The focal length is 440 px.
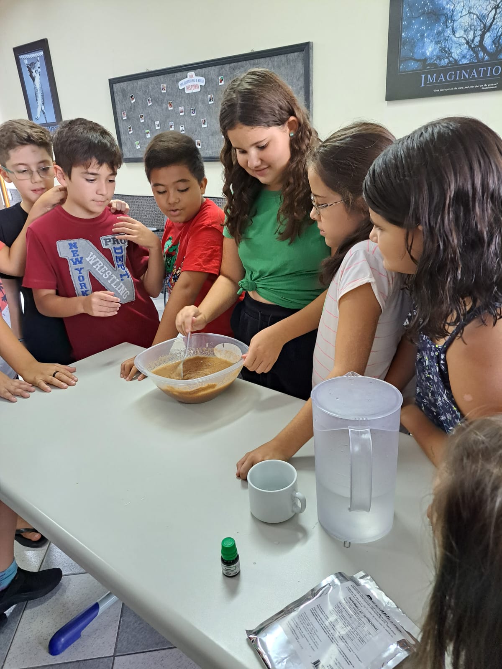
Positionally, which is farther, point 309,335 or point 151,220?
point 151,220

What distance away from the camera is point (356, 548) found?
0.64 metres

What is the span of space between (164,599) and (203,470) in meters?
0.26

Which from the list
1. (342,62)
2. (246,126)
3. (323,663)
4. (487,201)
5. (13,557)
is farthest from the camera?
(342,62)

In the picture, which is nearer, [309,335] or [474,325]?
[474,325]

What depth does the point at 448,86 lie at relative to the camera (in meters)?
2.26

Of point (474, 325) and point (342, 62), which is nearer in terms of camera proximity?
point (474, 325)

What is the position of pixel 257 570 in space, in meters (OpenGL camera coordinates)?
(0.01, -0.33, -0.61)

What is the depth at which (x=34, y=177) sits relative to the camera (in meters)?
1.68

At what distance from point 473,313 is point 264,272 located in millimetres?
684

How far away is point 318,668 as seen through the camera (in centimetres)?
48

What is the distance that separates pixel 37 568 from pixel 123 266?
108 centimetres

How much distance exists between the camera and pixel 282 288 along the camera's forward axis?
1.26 m

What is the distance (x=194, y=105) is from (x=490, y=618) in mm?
3690

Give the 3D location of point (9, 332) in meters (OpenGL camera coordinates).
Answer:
(-0.74, 0.01, -1.35)

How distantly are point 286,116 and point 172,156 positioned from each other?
448mm

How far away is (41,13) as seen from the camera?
4.02 m

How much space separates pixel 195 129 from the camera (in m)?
3.47

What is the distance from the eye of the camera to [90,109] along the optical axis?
13.4 feet

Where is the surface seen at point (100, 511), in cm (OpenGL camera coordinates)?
(-25, -29, -73)

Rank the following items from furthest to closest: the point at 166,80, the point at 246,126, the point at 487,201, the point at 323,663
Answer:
the point at 166,80
the point at 246,126
the point at 487,201
the point at 323,663

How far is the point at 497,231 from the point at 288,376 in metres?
0.74

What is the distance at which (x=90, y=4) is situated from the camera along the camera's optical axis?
3.67 meters
